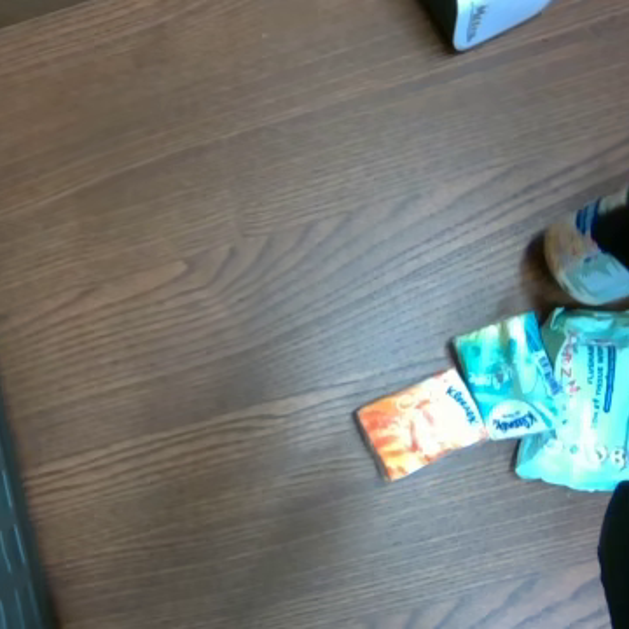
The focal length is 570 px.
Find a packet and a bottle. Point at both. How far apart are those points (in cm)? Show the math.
Packet: pixel (579, 456), depth ≈ 36.8 cm
Bottle: pixel (594, 276), depth ≈ 36.0 cm
Difference in the image plane ≈ 11.7 cm
Depth difference = 36.8 − 36.0 = 0.8 cm
Distance = √(difference in the image plane² + depth difference²) = √(11.7² + 0.8²) = 11.7 cm
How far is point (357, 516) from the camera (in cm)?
39.9
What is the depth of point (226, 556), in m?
0.403
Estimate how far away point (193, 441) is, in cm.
41.9
